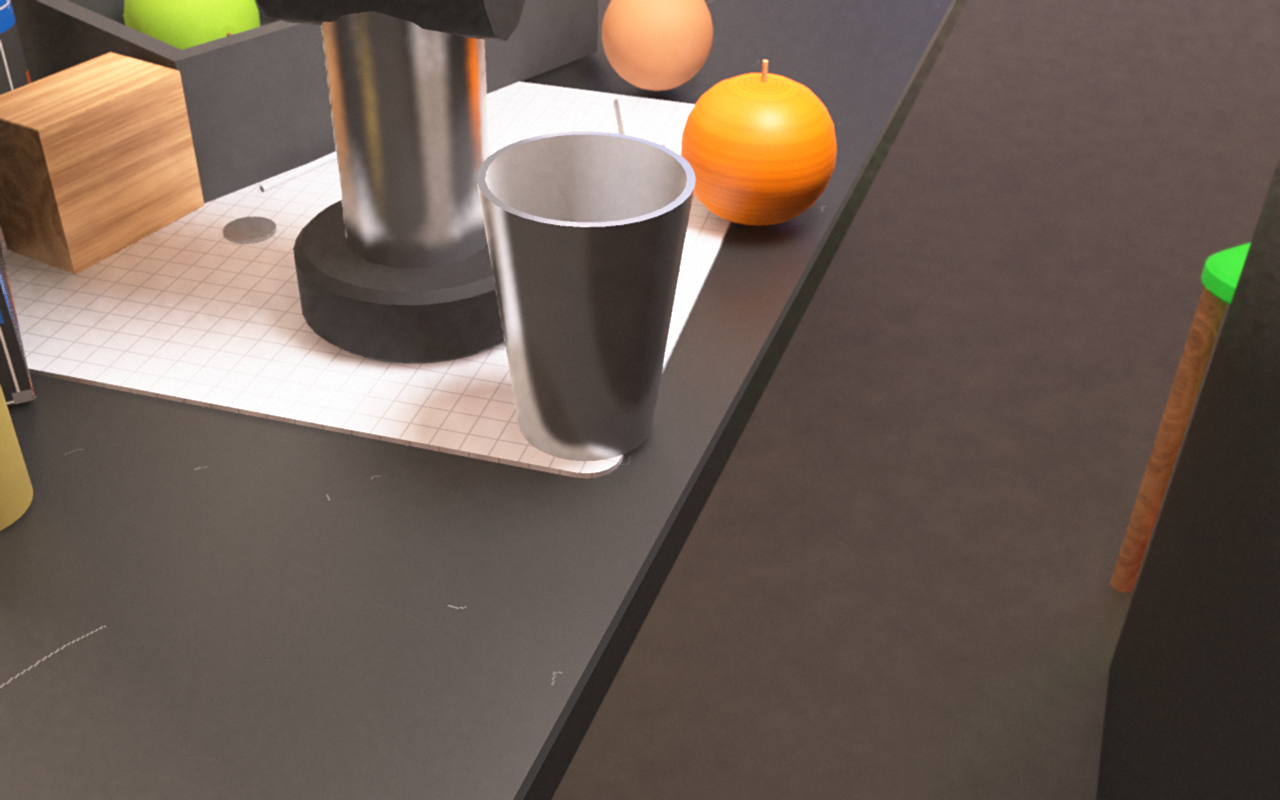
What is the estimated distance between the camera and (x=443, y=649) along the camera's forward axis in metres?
0.419

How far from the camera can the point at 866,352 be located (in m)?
2.075

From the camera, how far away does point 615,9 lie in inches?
30.08

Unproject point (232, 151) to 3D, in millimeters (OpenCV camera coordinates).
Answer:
(-206, -126, 662)

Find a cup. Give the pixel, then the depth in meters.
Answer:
(585, 282), 0.442 meters

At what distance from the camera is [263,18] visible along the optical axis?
868 millimetres

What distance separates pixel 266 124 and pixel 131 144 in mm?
82

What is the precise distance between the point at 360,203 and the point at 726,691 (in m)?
1.061

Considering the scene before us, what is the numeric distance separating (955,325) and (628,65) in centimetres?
147.8

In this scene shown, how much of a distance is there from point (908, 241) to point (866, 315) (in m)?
0.286

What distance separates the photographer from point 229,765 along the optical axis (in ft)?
1.246

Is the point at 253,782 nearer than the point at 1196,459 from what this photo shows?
Yes

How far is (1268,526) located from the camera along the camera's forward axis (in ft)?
2.774

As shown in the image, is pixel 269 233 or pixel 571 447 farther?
pixel 269 233

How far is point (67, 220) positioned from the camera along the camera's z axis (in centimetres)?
58.7

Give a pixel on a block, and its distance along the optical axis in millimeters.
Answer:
[94,161], 590 millimeters

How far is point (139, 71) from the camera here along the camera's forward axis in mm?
616

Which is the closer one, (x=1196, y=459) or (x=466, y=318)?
(x=466, y=318)

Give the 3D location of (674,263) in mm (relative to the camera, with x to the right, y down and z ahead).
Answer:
(12, -48, 460)
